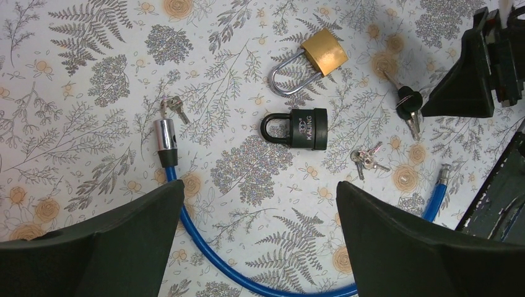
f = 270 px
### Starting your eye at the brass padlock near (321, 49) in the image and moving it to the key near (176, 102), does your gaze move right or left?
left

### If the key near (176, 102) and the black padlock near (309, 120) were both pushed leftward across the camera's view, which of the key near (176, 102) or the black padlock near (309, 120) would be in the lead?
the key

